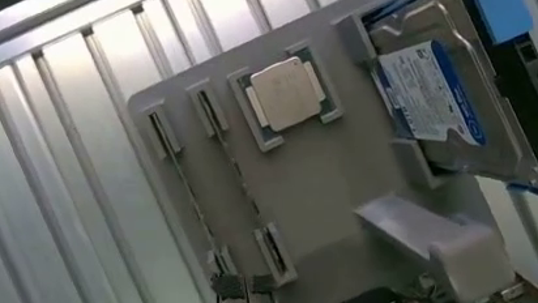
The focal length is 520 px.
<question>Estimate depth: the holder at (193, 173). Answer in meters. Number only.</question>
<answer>0.365</answer>
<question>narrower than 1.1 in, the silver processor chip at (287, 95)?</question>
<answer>no</answer>
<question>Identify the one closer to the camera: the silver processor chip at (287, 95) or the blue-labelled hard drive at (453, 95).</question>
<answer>blue-labelled hard drive</answer>
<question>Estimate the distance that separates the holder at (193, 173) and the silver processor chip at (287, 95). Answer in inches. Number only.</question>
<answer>3.4</answer>
